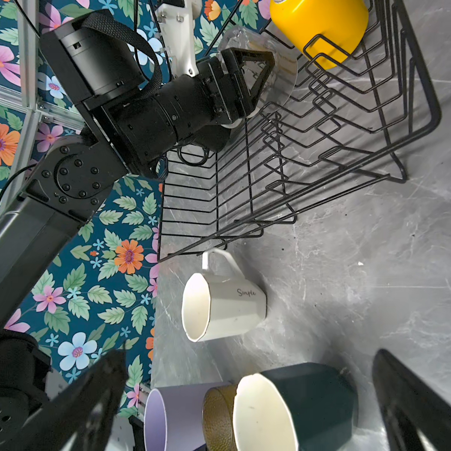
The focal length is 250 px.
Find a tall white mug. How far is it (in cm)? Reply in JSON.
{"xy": [219, 308], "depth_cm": 32.3}
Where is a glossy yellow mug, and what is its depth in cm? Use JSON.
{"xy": [320, 27], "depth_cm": 27.8}
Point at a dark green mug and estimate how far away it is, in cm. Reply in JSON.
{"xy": [308, 394], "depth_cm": 22.4}
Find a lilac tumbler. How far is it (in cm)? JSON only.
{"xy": [172, 418], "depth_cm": 32.9}
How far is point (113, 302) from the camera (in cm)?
77.0
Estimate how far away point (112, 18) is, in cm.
21.9
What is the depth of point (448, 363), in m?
0.215
